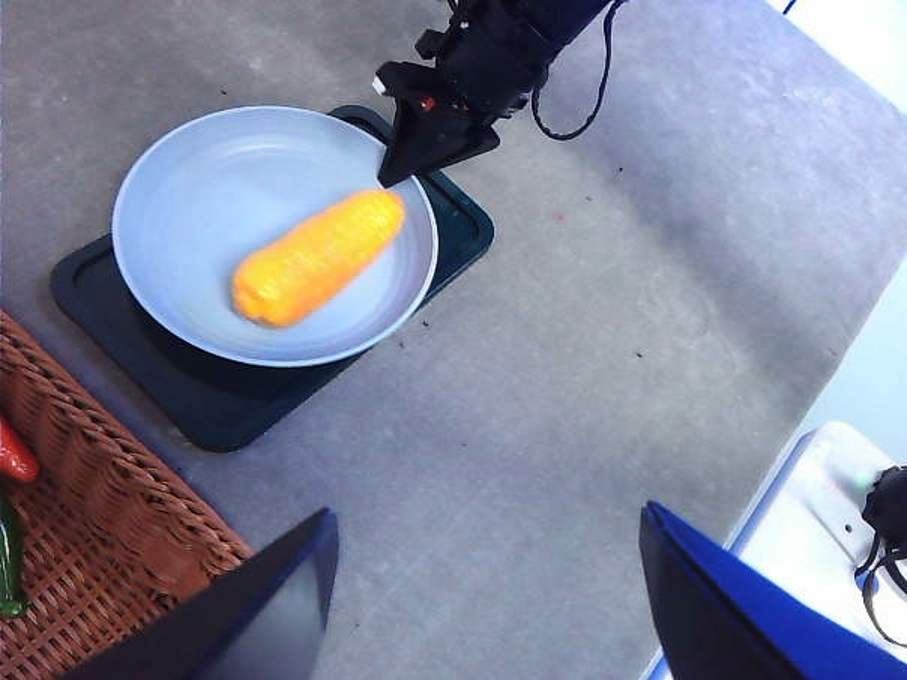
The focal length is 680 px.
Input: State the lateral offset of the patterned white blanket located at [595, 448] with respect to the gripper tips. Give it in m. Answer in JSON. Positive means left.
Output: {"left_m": null}
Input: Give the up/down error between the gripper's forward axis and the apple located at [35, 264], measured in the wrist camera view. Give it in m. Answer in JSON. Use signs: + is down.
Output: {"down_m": null}
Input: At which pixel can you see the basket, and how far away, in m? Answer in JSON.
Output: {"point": [90, 526], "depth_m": 0.363}
